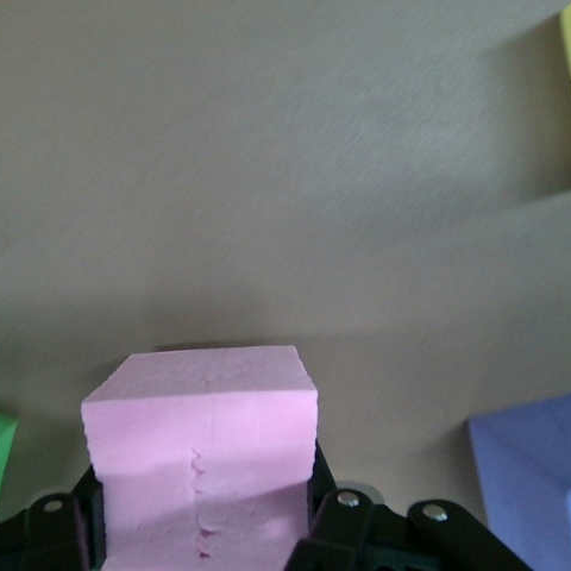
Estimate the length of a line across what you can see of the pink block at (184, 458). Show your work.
True size: about 5.9 cm
Edge pixels: (92, 458), (313, 458)
Apparent size = 313 - 92 = 221 px
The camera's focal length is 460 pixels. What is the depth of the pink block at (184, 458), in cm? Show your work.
Distance = focal length * true size / apparent size = 460 * 5.9 / 221 = 12.3 cm
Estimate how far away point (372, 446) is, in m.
0.20
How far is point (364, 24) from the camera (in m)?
0.18
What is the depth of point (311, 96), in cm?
18.4
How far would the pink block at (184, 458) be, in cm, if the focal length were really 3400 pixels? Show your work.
Distance = focal length * true size / apparent size = 3400 * 5.9 / 221 = 90.8 cm
